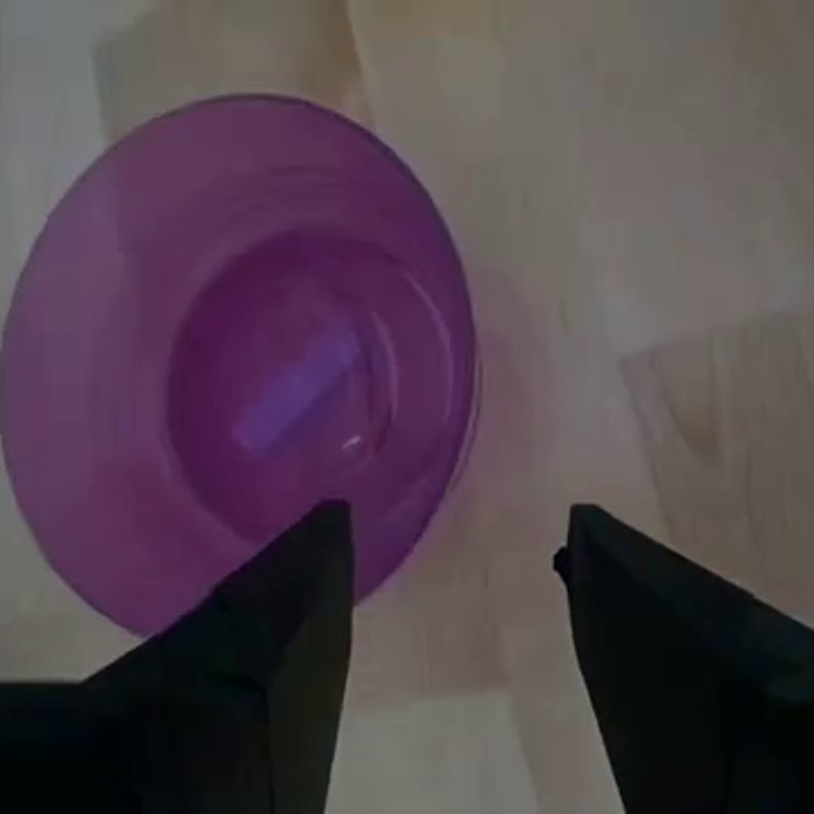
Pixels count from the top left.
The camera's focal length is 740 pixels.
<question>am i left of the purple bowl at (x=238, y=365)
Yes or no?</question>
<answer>No.</answer>
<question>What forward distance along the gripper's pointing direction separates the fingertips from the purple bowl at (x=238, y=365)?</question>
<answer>0.092 metres.</answer>
